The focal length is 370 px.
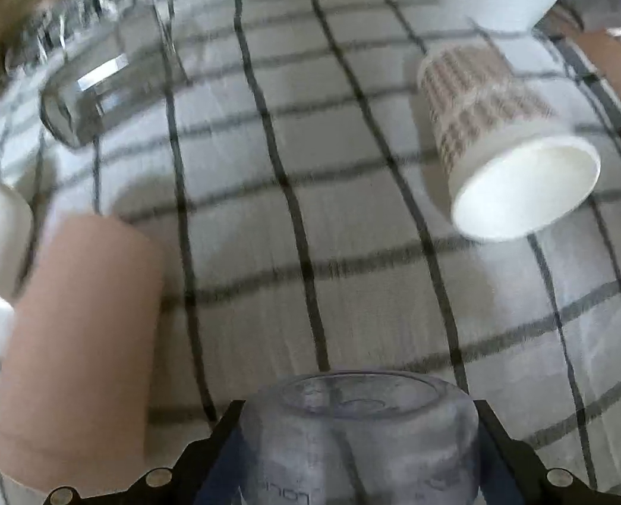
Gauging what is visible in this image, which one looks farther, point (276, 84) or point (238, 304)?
point (276, 84)

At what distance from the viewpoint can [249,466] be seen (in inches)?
3.48

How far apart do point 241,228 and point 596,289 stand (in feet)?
0.631

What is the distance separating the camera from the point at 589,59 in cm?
21.5

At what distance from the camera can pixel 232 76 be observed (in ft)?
0.737

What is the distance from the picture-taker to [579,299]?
153 millimetres

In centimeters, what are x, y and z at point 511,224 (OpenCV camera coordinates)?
(9.6, -1.7, 15.8)

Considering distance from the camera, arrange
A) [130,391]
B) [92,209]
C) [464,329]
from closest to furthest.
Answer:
1. [130,391]
2. [464,329]
3. [92,209]

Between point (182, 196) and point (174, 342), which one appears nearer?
point (174, 342)

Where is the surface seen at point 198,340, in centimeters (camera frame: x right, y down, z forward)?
(-5.3, 3.9, 16.2)

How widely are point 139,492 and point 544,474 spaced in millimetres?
104

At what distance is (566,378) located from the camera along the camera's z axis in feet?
0.456

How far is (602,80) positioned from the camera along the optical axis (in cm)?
20.5

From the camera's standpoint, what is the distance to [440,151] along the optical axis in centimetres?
15.9

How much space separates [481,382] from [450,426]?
7.1cm

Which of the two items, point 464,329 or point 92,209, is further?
point 92,209

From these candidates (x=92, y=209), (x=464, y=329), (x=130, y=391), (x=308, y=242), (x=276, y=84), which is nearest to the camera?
(x=130, y=391)

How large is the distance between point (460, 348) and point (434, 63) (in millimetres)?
145

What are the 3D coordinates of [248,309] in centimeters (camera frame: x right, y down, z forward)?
(-2.9, 2.6, 16.5)

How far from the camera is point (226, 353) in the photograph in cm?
15.9

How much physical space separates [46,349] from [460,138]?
0.591 ft

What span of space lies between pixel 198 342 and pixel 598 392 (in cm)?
20.4

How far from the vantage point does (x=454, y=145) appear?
0.141 meters
